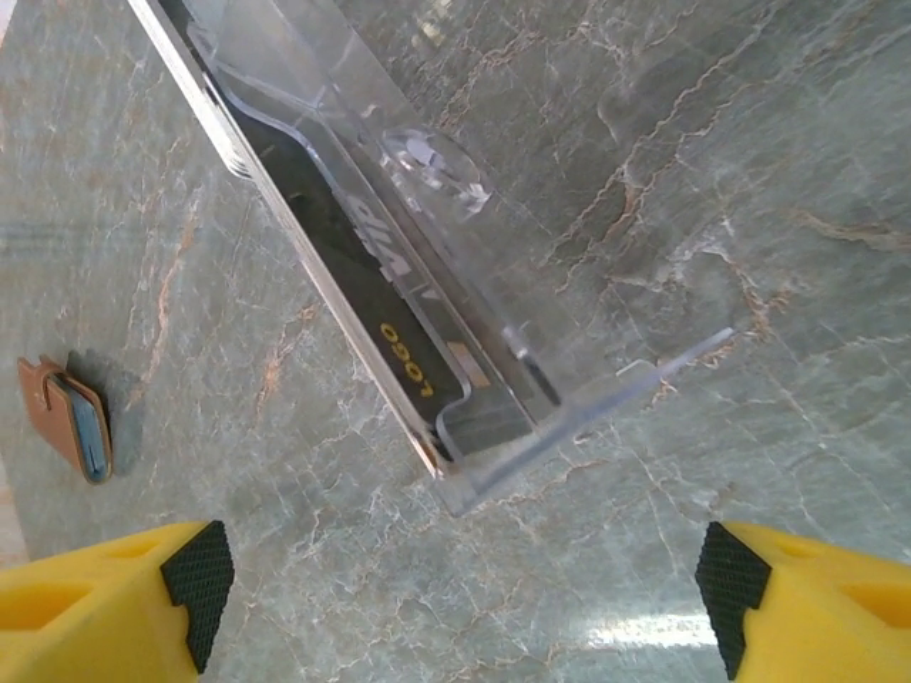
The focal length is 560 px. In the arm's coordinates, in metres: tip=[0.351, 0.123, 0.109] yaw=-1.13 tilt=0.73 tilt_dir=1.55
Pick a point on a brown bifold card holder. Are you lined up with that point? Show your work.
Brown bifold card holder: pixel (64, 409)
Where the gripper would land if it went straight down: (657, 419)
Offset right in the picture: about -0.409 m
Offset up in the picture: about -0.063 m
Picture right, in the arm's axes = (cos(yaw), sin(yaw)) = (cos(-1.13), sin(-1.13)) = (0.427, -0.904)
Picture up, in the arm's axes = (-sin(yaw), cos(yaw)) = (0.904, 0.427)
Move = offset right * picture right + offset up * picture up = -0.409 * (0.427, -0.904) + (-0.063) * (0.904, 0.427) = (-0.232, 0.343) m
Goal = tip + move = (0.351, 0.123) + (-0.232, 0.343) = (0.119, 0.466) m
Length of the move = sqrt((-0.232)^2 + 0.343^2) = 0.414 m
Lined up (within 0.02 m)? 0.414 >= 0.02, so no
